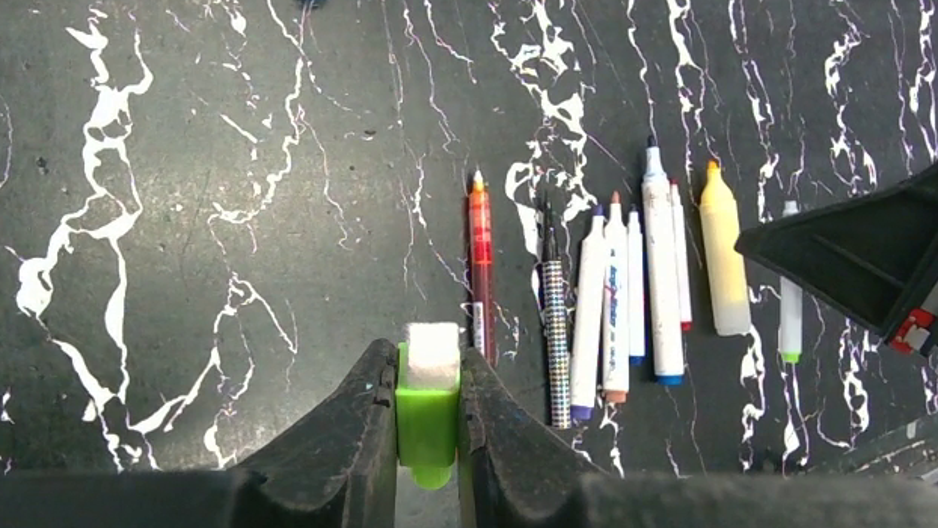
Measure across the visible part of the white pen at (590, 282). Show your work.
Actual size ≈ 11.2 cm
Edge pixels: (580, 420), (597, 206)
Size in the image = sqrt((597 - 580)^2 + (420 - 206)^2) = 215 px
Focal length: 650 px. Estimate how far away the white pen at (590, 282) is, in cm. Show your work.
Distance = focal length * actual size / size in the image = 650 * 11.2 / 215 = 33.9 cm
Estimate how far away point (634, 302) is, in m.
0.35
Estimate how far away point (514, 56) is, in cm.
33.3
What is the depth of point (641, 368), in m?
0.36
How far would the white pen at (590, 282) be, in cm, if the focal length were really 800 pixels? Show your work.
Distance = focal length * actual size / size in the image = 800 * 11.2 / 215 = 41.7 cm
